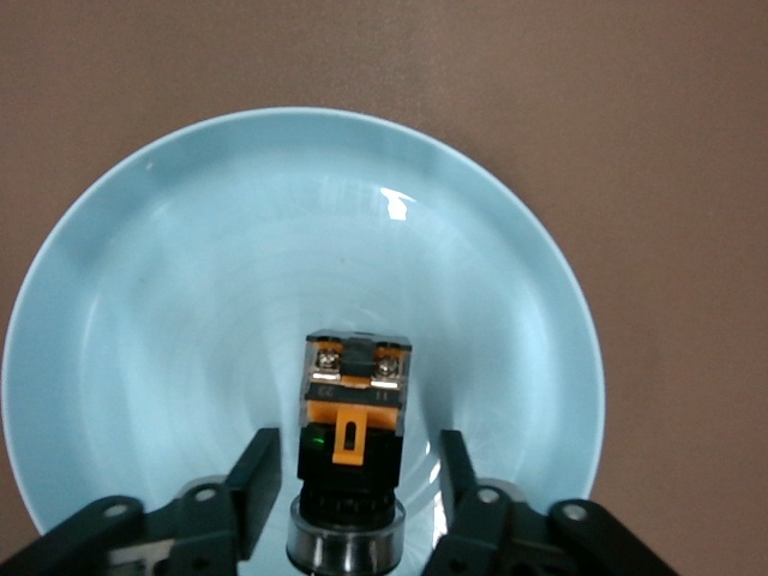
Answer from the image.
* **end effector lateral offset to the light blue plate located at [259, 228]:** left by 3.1 cm
